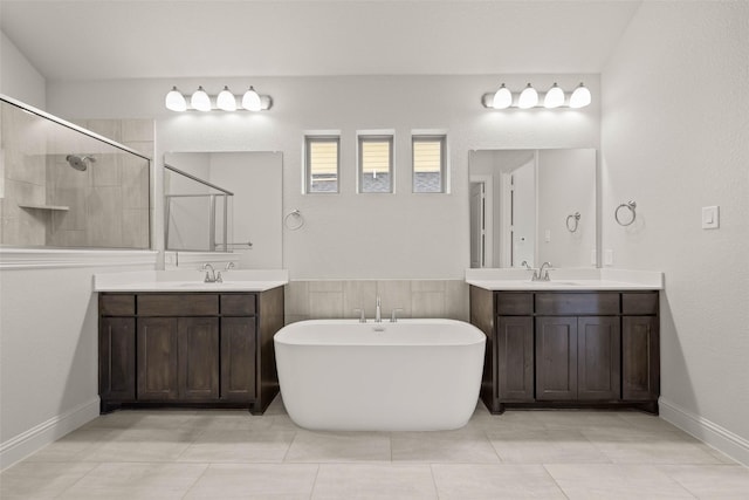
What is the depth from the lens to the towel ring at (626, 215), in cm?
290.4
